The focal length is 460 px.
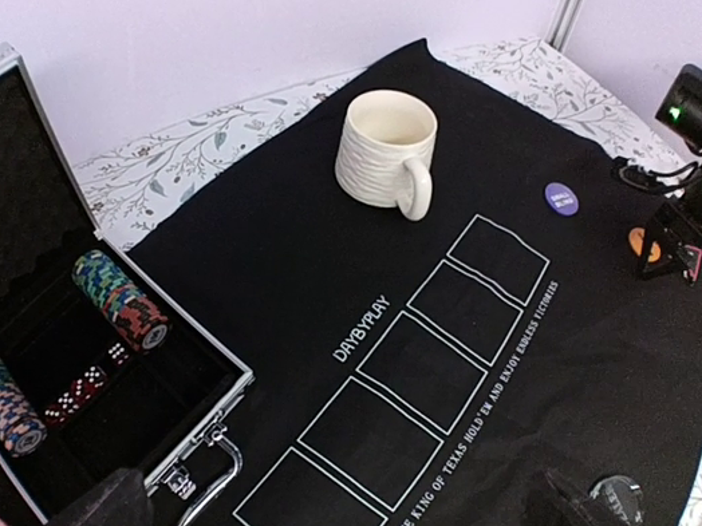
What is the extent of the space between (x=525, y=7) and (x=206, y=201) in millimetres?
646

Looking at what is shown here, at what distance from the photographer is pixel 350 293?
0.412 meters

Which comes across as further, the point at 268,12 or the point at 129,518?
the point at 268,12

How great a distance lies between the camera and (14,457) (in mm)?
272

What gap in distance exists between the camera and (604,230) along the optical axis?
1.611 feet

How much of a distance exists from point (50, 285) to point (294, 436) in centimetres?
25.2

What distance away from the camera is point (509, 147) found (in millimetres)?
551

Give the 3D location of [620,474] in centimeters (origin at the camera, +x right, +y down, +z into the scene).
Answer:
(24.6, 18.9, 33.3)

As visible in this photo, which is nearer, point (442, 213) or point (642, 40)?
point (442, 213)

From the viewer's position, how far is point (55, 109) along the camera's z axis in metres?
0.406

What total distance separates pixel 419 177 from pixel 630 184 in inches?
9.96

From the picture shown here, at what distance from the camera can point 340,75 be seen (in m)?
0.605

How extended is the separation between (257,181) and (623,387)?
0.433 metres

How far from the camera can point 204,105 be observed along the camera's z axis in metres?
0.528

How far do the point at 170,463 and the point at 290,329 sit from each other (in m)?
0.152

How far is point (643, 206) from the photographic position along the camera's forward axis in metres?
0.525

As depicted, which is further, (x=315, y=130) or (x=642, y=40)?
(x=642, y=40)

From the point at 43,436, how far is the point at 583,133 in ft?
2.449

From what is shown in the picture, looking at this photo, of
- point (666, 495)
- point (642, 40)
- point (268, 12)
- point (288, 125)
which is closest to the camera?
point (666, 495)

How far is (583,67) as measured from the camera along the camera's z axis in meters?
0.769

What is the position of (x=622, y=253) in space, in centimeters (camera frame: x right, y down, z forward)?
(32.0, -1.2, 47.5)

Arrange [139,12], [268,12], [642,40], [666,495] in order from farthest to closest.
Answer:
[642,40] > [268,12] > [139,12] > [666,495]

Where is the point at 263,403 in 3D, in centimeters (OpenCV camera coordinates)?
(-7.0, 11.3, 34.9)
